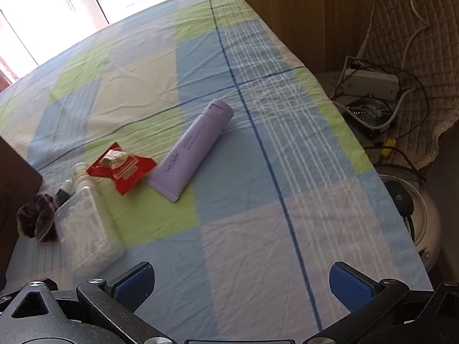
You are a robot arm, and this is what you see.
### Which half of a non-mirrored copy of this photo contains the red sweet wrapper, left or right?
left

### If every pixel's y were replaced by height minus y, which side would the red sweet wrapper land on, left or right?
left

